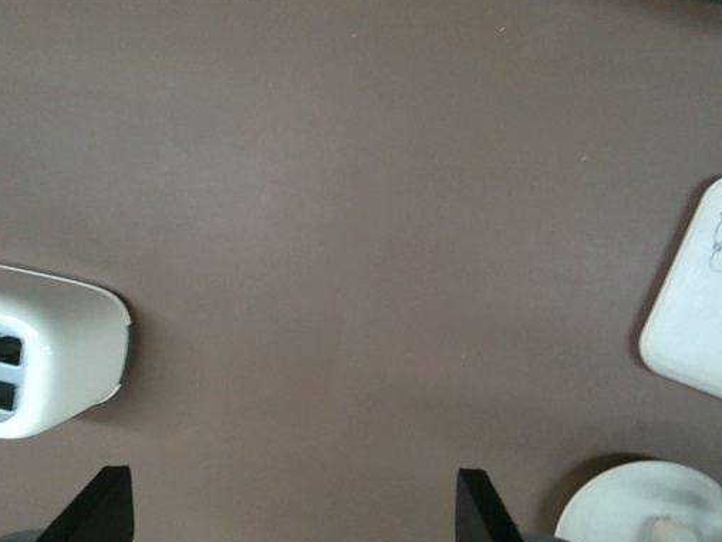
The spot at pixel [500, 161] is at a depth of 60.1 centimeters.
Taking depth into account, the spot at pixel [668, 100] and the spot at pixel [172, 421] are 64.1 centimeters apart.
The spot at pixel [331, 481] is at a depth of 61.5 centimeters.
The depth of the spot at pixel [172, 421] is 61.5 centimeters.
From where the picture was taken, the spot at pixel [668, 100] is about 59.7 centimeters away.
